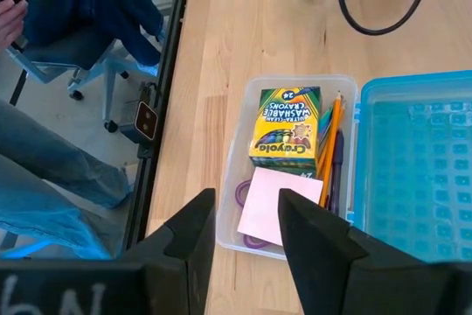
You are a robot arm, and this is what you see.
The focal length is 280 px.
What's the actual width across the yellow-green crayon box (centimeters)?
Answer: ~6.9cm
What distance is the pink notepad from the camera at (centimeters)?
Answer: ~30.4cm
